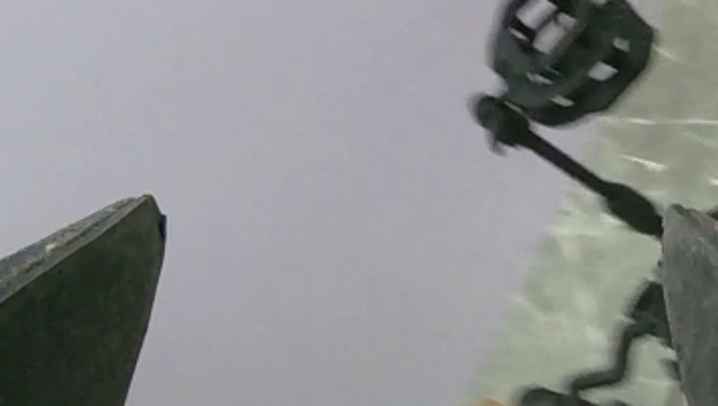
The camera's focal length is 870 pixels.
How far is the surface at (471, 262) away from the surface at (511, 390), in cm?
12.0 centimeters
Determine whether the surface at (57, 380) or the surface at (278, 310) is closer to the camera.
the surface at (57, 380)
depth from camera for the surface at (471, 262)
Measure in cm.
81.2 centimeters
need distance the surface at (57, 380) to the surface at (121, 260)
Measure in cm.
2.5 centimeters
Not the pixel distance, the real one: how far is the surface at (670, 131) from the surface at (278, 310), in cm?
37.6 centimeters
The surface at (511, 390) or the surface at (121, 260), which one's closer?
the surface at (121, 260)
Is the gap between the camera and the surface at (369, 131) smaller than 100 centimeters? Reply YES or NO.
YES
